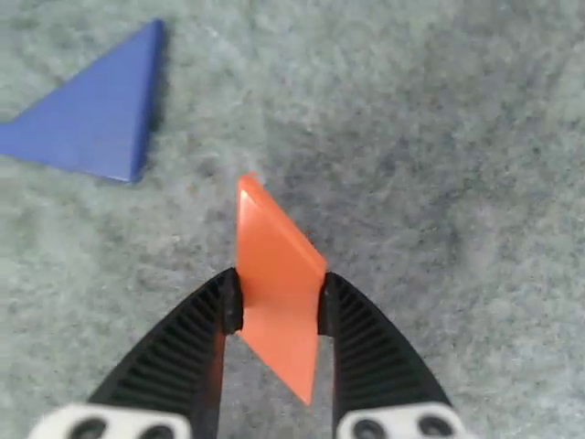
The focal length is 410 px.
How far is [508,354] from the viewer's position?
169 millimetres

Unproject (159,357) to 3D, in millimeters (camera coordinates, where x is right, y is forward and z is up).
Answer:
(-31, 91, -30)

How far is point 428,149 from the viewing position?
0.466 ft

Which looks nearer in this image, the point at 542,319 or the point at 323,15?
the point at 323,15

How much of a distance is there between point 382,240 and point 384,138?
0.037 m

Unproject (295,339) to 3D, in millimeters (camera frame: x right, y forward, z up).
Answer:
(-2, 135, -39)

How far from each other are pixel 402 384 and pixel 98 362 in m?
0.123

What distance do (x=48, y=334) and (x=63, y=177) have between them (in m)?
0.060

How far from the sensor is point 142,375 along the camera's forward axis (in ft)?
0.282

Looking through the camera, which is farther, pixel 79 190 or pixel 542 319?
pixel 542 319

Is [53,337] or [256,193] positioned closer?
[256,193]

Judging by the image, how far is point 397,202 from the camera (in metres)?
0.147

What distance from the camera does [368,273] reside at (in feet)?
0.506

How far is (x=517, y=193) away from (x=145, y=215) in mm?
132

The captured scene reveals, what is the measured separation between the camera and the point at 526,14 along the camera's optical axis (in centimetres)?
13.2

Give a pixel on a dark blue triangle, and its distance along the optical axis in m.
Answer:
(91,112), 0.125 m

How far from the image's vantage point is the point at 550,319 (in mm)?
165

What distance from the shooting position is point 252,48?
0.424 feet
